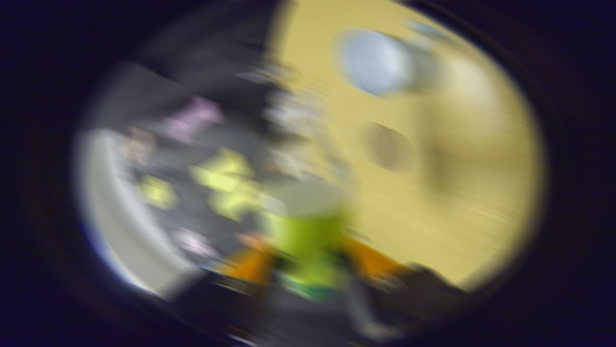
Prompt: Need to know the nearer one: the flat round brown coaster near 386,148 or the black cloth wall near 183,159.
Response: the flat round brown coaster

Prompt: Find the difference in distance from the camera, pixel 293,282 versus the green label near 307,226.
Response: 21 mm

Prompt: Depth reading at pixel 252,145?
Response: 673 mm

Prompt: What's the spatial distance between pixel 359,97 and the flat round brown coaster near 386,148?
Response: 138 mm

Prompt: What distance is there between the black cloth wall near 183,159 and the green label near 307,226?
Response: 853 mm

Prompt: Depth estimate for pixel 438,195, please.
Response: 196 mm

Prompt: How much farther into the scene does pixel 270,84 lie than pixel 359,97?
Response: 332 mm

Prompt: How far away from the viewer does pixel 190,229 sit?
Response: 667 mm

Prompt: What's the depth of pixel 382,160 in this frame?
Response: 346 mm

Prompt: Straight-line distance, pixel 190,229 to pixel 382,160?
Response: 1052 mm

